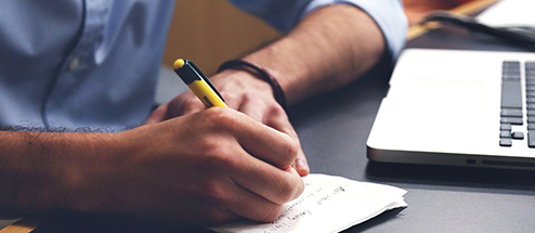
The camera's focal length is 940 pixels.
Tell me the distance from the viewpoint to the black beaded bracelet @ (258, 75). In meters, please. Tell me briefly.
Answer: About 0.911 m from the camera.
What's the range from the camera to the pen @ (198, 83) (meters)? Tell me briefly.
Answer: About 0.691 m.
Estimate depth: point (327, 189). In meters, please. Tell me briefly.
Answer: 0.719 m.
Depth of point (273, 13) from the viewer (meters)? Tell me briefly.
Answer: Estimated at 1.207 m.
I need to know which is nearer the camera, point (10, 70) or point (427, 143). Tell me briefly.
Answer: Closer: point (427, 143)
